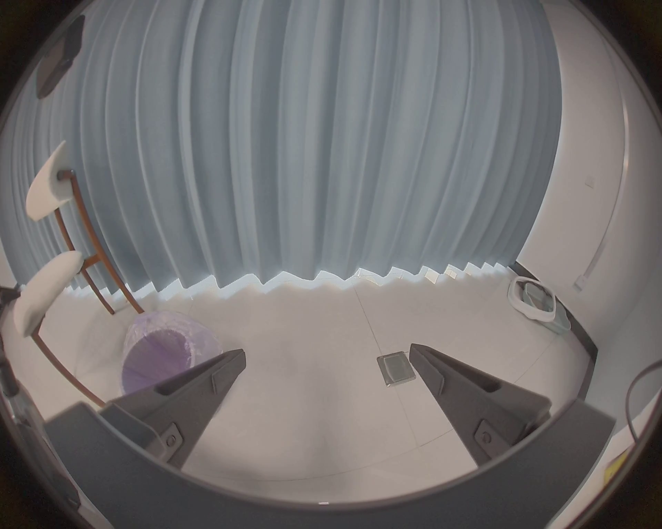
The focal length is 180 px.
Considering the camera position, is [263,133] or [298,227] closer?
[263,133]

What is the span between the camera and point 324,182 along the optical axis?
618mm

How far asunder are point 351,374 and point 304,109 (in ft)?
2.82

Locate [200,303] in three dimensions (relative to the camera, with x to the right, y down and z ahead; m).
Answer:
(-0.595, 0.176, 0.703)

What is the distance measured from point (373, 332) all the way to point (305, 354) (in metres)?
0.27

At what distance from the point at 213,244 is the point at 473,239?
1.31 meters

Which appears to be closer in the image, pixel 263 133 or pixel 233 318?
pixel 263 133

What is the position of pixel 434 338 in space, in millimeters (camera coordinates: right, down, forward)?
(415, 289, 615)

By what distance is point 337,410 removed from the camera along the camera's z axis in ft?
1.39

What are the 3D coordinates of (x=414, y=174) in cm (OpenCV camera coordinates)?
(33.2, -36.0, 61.9)

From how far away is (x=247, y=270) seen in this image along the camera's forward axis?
2.738 ft

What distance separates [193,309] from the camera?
0.67m

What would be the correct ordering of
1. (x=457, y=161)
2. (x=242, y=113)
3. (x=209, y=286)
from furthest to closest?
(x=209, y=286)
(x=457, y=161)
(x=242, y=113)

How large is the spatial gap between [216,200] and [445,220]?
100.9 cm

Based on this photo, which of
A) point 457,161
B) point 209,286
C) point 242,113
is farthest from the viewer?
point 209,286

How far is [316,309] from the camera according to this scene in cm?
73.0

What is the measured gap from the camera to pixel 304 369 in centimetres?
52.5

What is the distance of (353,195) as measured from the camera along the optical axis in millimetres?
645

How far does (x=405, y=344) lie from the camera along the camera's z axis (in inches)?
23.66

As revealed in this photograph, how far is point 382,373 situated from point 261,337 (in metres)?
0.44

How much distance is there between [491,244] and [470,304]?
0.49m

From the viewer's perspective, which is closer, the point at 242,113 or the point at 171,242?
the point at 242,113

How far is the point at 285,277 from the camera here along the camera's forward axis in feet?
2.92
